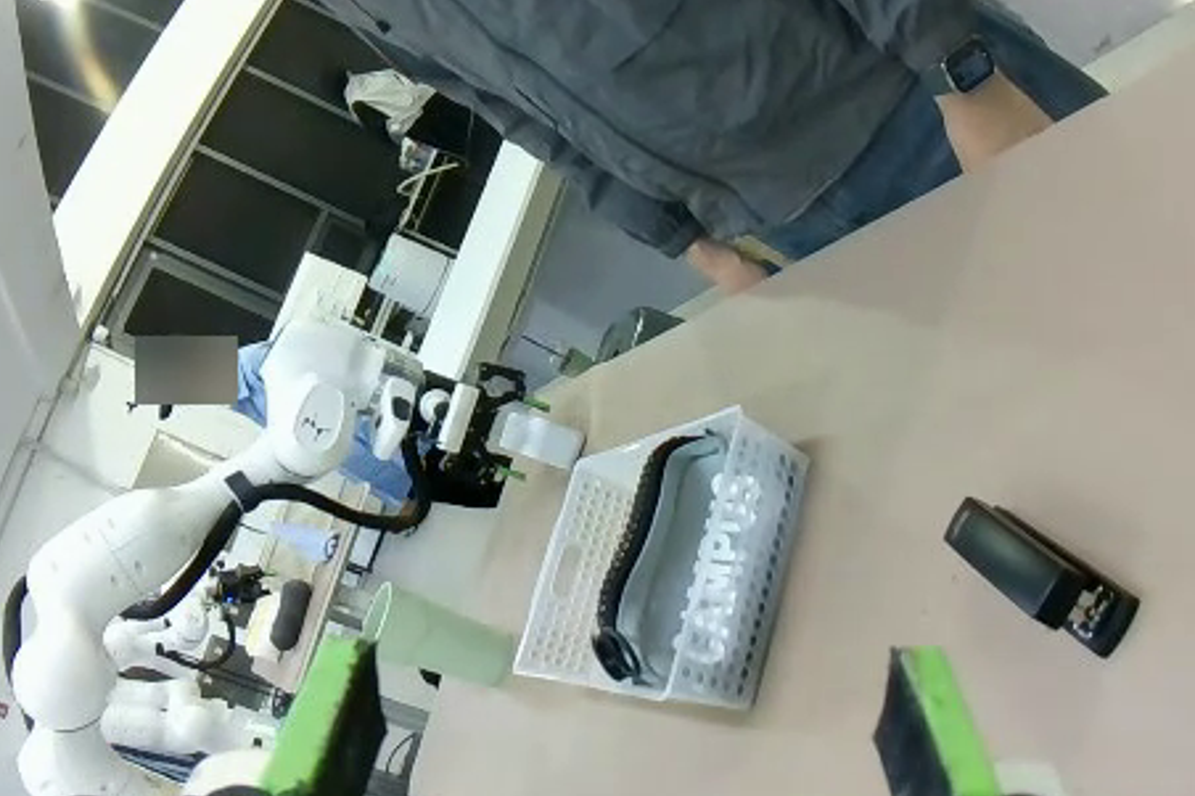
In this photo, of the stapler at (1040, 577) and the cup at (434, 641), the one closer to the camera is the stapler.
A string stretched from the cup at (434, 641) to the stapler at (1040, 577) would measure 73 centimetres.
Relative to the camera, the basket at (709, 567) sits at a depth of 66 centimetres.
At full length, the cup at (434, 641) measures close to 17 centimetres.
